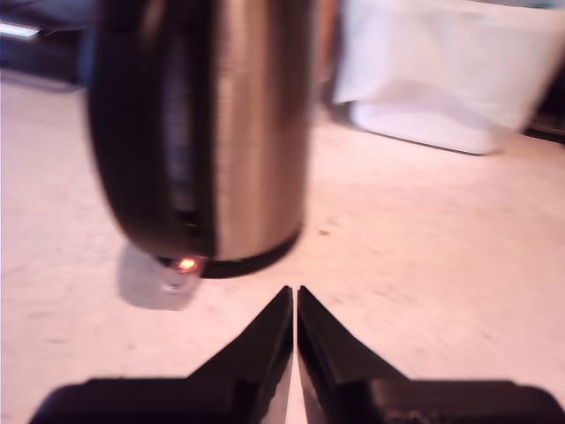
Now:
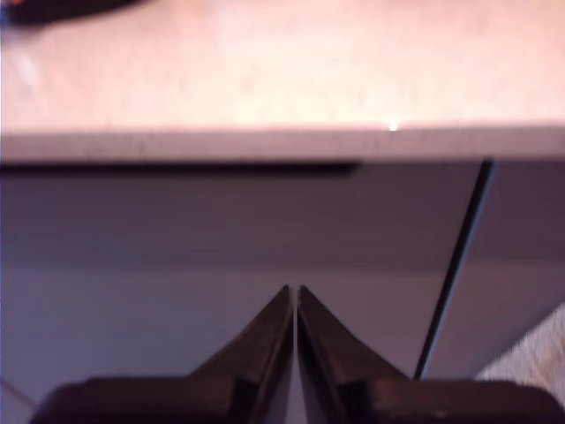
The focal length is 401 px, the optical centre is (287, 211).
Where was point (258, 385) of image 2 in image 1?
on the gripper
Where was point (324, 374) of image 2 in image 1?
on the gripper
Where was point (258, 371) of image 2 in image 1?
on the gripper
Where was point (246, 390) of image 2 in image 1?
on the gripper
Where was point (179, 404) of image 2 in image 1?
on the gripper
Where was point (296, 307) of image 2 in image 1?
on the gripper
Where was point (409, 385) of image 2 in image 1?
on the gripper
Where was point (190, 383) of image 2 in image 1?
on the gripper
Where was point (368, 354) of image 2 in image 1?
on the gripper
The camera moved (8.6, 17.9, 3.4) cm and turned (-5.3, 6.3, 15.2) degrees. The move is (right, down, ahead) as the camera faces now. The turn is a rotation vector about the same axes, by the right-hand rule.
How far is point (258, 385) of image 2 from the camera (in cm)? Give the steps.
In image 1: it moves with the camera, so can't triangulate
Depth by eye ≈ 7.3 cm
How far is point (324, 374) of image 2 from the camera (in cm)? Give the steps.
In image 1: it moves with the camera, so can't triangulate
Depth by eye ≈ 8.3 cm
